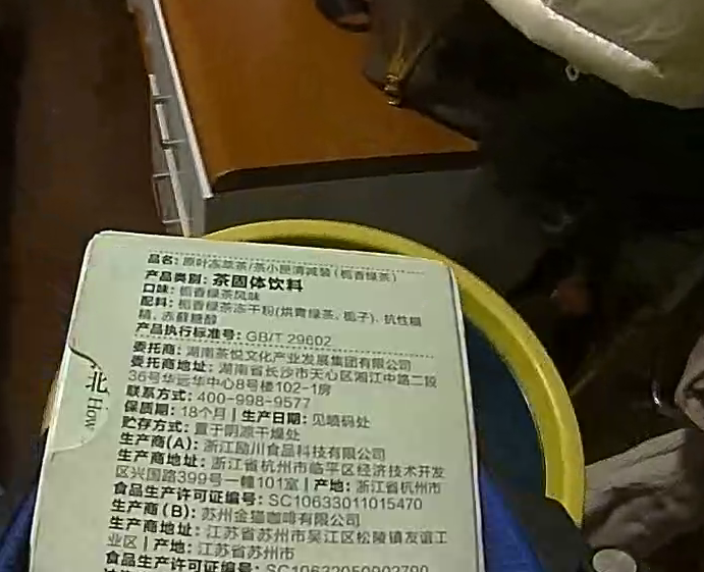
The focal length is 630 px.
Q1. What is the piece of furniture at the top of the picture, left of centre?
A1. A cabinet with a brown wooden top

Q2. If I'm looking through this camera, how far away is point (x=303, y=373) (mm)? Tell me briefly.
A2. Around 107 mm.

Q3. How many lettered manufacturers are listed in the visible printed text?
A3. Two, A and B

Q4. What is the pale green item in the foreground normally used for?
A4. It is normally used to package and store a powdered tea drink product.

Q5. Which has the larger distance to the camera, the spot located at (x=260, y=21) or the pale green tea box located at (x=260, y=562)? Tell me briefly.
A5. Farther: the spot located at (x=260, y=21)

